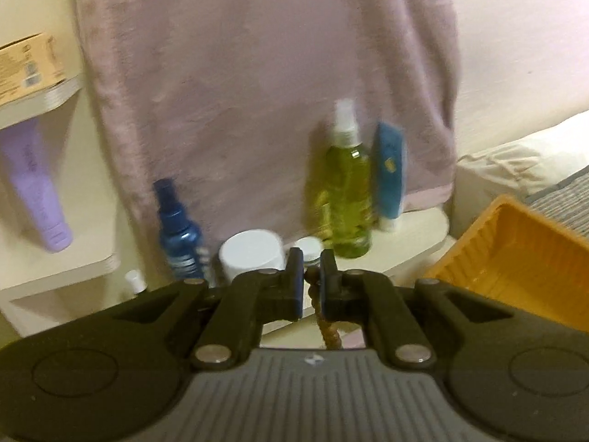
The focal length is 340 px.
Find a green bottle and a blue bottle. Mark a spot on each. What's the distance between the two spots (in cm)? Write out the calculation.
Green bottle: pixel (346, 158), depth ~ 33.6 cm
Blue bottle: pixel (181, 239), depth ~ 27.6 cm
Gap in the image plane ~ 16.5 cm
Depth gap = 33.6 - 27.6 = 6.0 cm
Distance = sqrt(gap in the image plane**2 + depth gap**2) = sqrt(16.5**2 + 6.0**2) = 17.6 cm
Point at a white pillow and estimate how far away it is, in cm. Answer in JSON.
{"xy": [539, 160], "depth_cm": 46.8}
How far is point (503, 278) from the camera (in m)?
0.369
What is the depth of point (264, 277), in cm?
10.0
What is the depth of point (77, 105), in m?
0.239
